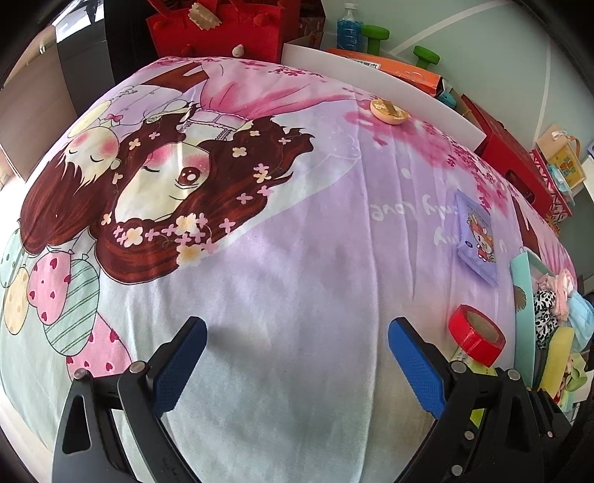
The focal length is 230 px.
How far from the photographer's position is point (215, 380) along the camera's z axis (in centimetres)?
10.6

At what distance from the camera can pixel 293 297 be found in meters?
0.132

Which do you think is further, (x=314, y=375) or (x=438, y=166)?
(x=438, y=166)

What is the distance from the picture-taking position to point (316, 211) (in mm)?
160

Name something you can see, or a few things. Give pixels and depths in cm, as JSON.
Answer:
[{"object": "round beige toy", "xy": [390, 110], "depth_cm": 23.0}, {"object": "tape roll", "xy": [476, 334], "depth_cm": 10.7}]

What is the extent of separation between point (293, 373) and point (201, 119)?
0.232 meters

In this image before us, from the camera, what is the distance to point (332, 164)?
185 mm

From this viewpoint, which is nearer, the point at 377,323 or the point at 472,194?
the point at 377,323

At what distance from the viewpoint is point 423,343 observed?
0.084 meters

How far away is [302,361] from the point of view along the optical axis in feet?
0.388

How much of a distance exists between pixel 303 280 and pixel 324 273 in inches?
0.57

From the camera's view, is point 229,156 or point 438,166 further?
point 438,166

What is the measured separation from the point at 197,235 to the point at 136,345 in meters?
0.081

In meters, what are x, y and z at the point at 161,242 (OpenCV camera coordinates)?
(-0.089, -0.009, 0.132)

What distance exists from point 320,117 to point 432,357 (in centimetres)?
24.3

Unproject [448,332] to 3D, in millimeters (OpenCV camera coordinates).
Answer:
(117, 59, 140)

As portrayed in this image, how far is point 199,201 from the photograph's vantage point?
148mm

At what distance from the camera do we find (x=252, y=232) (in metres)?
0.145
